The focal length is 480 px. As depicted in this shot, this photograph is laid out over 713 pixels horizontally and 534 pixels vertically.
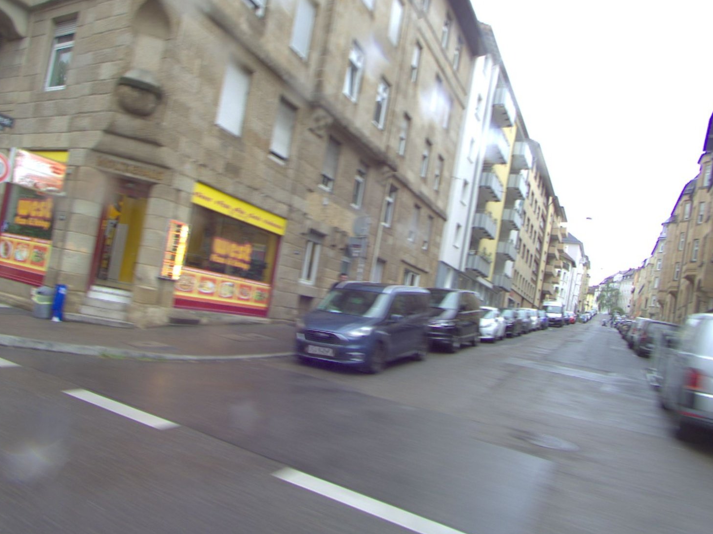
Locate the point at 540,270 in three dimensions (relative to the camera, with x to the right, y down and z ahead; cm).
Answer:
(2490, 49, 6756)

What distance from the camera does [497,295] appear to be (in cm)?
4348

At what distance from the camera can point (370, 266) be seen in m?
20.1

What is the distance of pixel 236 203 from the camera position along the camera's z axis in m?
12.8

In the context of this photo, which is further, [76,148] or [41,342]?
[76,148]

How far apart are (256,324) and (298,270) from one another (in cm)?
252

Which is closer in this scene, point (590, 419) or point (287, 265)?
point (590, 419)

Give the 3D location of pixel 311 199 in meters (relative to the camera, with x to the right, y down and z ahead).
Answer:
(-1.51, -2.13, 15.86)

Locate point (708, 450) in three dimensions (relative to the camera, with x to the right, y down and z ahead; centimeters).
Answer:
(511, 258, 729)

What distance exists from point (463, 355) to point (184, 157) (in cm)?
941

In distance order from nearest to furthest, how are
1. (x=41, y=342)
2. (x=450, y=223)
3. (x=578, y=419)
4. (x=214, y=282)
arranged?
1. (x=41, y=342)
2. (x=578, y=419)
3. (x=214, y=282)
4. (x=450, y=223)

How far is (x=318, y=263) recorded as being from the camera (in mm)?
16986

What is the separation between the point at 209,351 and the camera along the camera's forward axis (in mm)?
9102

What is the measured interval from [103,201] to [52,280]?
201cm

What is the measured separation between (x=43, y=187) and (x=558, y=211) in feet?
249

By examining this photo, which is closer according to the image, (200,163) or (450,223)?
(200,163)

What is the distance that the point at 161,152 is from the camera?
10.4 metres

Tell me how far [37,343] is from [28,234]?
6.43 meters

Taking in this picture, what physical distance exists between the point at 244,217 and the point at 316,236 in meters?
3.96

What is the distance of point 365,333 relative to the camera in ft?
30.5

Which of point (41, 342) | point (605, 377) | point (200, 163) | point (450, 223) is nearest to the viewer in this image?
point (41, 342)

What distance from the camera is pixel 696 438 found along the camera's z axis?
8111 millimetres

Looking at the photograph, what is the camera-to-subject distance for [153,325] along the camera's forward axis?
10582 millimetres
